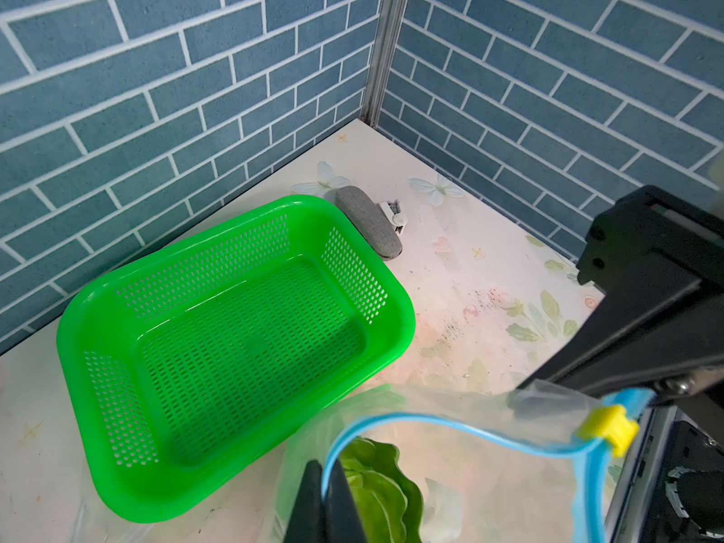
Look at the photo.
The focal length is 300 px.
Seen from the camera, the spot at (117, 274) lies at a depth of 32.7 cm.
Seen from the camera, the spot at (75, 344) lies at a depth of 28.6 cm.
Seen from the camera, the spot at (496, 262) lies at a depth of 58.5 cm.
Seen from the camera, the spot at (655, 400) lies at a depth of 13.0 cm.
Seen from the camera, the spot at (212, 445) lies at a depth of 34.1 cm.
Seen from the camera, the spot at (231, 522) lies at a depth of 31.3 cm.
The range from the camera to the spot at (176, 509) is 24.1 cm.
